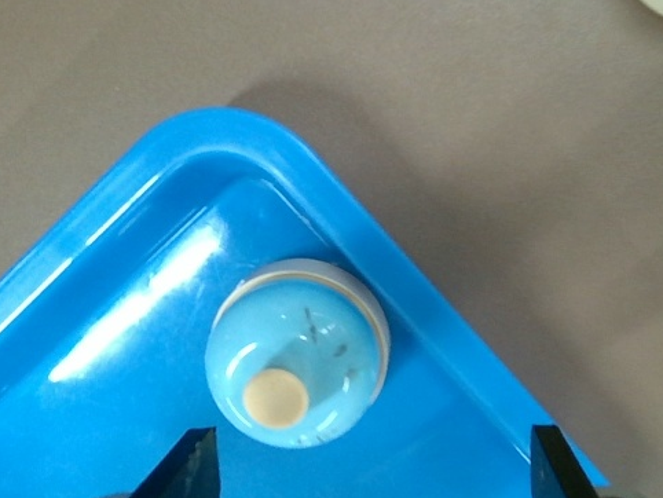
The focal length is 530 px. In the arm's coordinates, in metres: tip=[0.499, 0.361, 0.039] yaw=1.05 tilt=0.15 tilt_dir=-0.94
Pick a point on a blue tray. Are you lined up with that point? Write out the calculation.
Blue tray: pixel (85, 340)
Where the gripper would land: (385, 373)
Error right in the image ≈ -0.115 m
Error up in the image ≈ 0.013 m
Image right, in the arm's axes = (cos(yaw), sin(yaw)) = (cos(1.05), sin(1.05)) = (0.498, 0.867)
Image up, in the arm's axes = (-sin(yaw), cos(yaw)) = (-0.867, 0.498)
Move = error right * image right + error up * image up = -0.115 * (0.498, 0.867) + 0.013 * (-0.867, 0.498) = (-0.069, -0.093) m
Goal = tip + move = (0.499, 0.361) + (-0.069, -0.093) = (0.430, 0.268) m
Length of the move = sqrt((-0.069)^2 + (-0.093)^2) = 0.116 m
Lined up (within 0.02 m)? 0.116 >= 0.02, so no
